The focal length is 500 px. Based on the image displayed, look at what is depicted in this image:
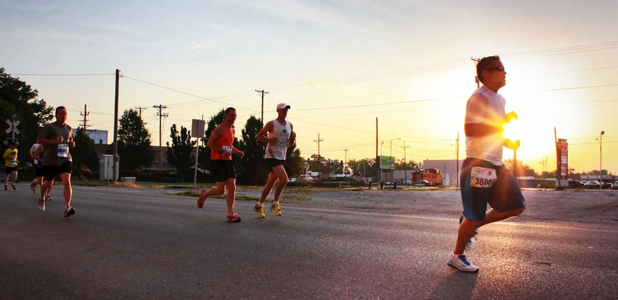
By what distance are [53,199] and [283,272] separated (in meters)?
11.2

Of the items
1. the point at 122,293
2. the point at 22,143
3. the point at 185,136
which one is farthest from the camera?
the point at 185,136

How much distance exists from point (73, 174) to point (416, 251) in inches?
2139

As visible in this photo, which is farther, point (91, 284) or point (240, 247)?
point (240, 247)

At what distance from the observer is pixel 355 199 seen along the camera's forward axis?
19.1 metres

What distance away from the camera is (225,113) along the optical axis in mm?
8305

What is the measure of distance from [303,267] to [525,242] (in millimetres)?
2978

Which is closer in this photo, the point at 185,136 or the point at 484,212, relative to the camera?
the point at 484,212

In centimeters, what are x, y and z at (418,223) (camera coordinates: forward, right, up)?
(809, 178, -120)

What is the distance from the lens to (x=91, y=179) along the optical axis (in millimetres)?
50688

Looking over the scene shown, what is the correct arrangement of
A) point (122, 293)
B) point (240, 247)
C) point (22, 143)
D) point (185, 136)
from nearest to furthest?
point (122, 293) → point (240, 247) → point (22, 143) → point (185, 136)

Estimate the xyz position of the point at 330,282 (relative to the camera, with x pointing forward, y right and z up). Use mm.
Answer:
(3855, 168, -1023)

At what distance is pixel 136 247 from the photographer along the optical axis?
5.46 metres

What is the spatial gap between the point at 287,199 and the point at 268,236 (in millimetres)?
11543

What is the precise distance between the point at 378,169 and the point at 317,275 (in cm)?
6499

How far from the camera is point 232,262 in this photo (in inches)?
183

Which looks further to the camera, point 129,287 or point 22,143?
point 22,143

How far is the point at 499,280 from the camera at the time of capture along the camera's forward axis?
3857 mm

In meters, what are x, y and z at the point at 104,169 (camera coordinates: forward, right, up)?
(38.25, -15.65, -1.49)

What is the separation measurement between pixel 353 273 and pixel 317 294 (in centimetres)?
69

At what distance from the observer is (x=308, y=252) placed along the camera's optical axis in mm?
5145

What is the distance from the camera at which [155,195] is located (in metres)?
17.0

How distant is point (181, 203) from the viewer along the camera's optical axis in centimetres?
1212
